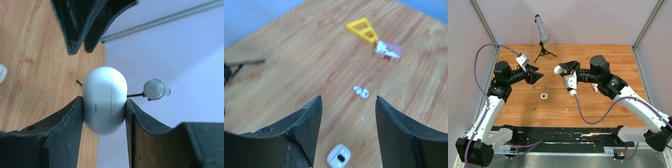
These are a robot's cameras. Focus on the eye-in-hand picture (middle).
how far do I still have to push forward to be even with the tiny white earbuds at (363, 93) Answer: 7 inches.
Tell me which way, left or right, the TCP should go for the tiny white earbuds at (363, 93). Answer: Right.
